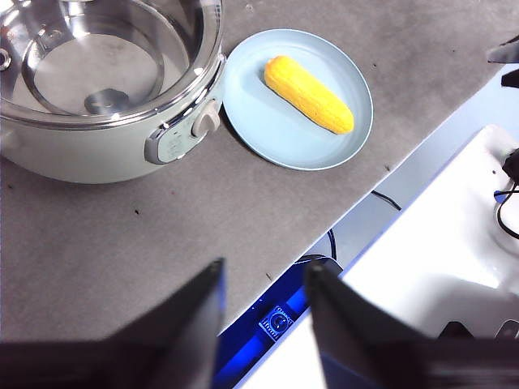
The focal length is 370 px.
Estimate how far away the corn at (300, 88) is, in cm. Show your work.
True size ~ 13.4 cm
Endpoints: (267, 62), (352, 130)
Size in the image = sqrt((352 - 267)**2 + (130 - 62)**2) = 109 px
Distance = focal length * true size / size in the image = 370 * 13.4 / 109 = 45.5 cm
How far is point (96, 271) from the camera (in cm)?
36.0
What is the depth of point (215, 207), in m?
0.408
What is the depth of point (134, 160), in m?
0.327
